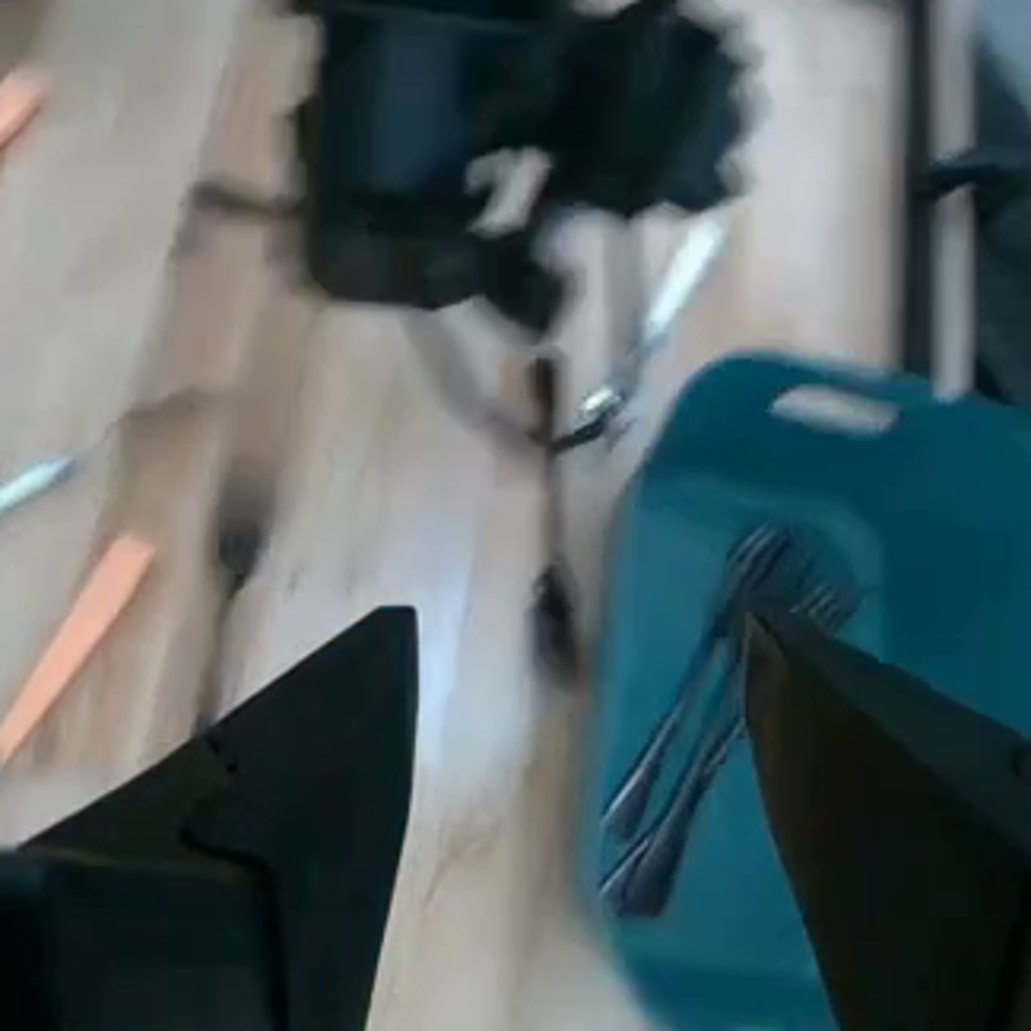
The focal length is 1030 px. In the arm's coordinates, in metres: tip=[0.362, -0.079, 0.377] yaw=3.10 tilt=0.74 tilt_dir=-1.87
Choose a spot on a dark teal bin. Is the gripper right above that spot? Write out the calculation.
Dark teal bin: pixel (927, 493)
Spot straight below the gripper: (313, 808)
Error right in the picture ~ 0.286 m
Error up in the picture ~ 0.150 m
Picture right, in the arm's axes = (cos(yaw), sin(yaw)) = (cos(3.10), sin(3.10)) = (-0.999, 0.042)
Picture up, in the arm's axes = (-sin(yaw), cos(yaw)) = (-0.042, -0.999)
Move = error right * picture right + error up * picture up = 0.286 * (-0.999, 0.042) + 0.150 * (-0.042, -0.999) = (-0.292, -0.138) m
New position = tip + move = (0.362, -0.079) + (-0.292, -0.138) = (0.070, -0.217) m
Length of the move = sqrt((-0.292)**2 + (-0.138)**2) = 0.323 m
Lined up (within 0.02 m)? 0.323 >= 0.02, so no
